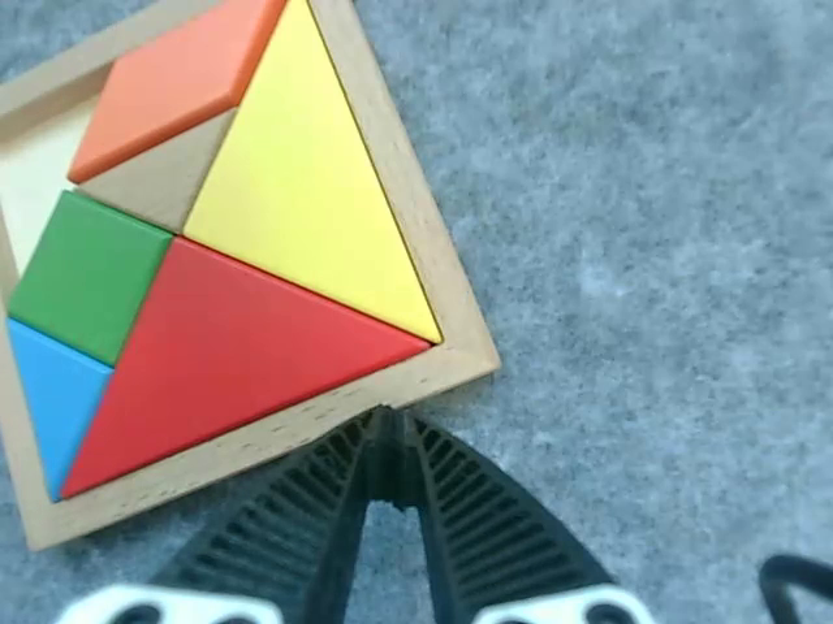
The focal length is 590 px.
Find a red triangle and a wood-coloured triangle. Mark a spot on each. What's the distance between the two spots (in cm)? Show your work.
Red triangle: at (229, 343), depth ≈ 13.7 cm
Wood-coloured triangle: at (154, 185), depth ≈ 14.4 cm
Gap in the image plane ≈ 4.4 cm
Depth gap = 14.4 - 13.7 = 0.7 cm
Straight-line distance = sqrt(gap in the image plane^2 + depth gap^2) = sqrt(4.4^2 + 0.7^2) = 4.5 cm
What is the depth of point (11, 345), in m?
0.146
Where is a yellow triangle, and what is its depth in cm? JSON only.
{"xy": [290, 200], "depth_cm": 13.9}
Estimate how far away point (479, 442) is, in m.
0.134
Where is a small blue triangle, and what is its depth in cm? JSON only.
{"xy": [65, 382], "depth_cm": 14.2}
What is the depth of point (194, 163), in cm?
14.3
